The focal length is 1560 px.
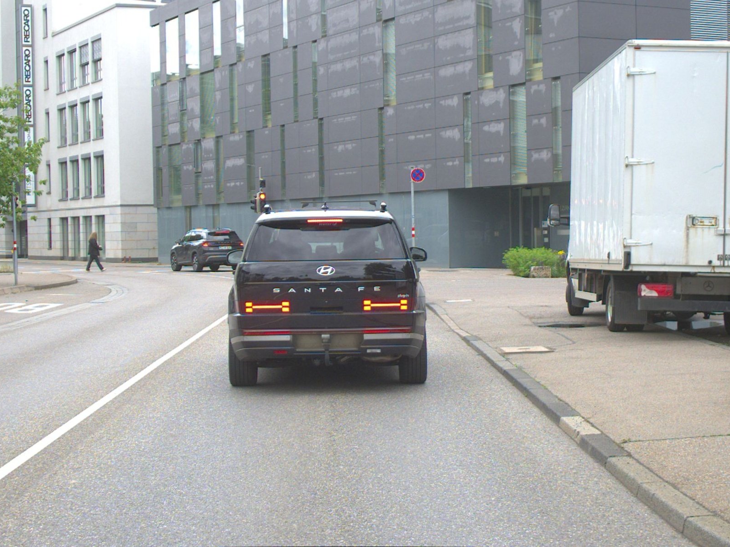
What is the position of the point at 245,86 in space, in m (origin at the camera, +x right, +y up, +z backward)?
(-5.59, 8.68, -73.08)

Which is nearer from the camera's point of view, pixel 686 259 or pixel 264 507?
pixel 264 507

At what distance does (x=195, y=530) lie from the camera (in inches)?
317

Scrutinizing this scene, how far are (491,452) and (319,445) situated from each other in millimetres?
1285

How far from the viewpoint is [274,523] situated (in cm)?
812

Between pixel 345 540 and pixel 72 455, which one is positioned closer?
pixel 345 540

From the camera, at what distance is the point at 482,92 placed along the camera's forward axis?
5325cm

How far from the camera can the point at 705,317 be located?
20.0 metres

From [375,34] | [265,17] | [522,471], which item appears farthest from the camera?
[265,17]

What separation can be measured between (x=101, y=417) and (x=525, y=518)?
5.43m

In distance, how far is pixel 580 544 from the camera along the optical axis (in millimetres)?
7702

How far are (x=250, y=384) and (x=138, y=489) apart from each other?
5049 mm

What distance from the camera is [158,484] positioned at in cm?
938

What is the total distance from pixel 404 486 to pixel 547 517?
4.07 ft

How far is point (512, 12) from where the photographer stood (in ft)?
166

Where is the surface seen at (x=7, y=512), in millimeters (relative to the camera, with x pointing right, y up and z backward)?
(-1955, -1299, -8515)

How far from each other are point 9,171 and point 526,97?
16.8 metres

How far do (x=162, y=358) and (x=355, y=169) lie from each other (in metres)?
44.1

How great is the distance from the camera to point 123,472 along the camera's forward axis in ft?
32.3

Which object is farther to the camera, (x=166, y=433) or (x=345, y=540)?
(x=166, y=433)

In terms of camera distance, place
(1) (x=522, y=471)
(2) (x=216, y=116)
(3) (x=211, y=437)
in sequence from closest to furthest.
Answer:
(1) (x=522, y=471) → (3) (x=211, y=437) → (2) (x=216, y=116)

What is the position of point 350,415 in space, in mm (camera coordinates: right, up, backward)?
(-120, -1150, -12794)

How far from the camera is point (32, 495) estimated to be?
30.2ft
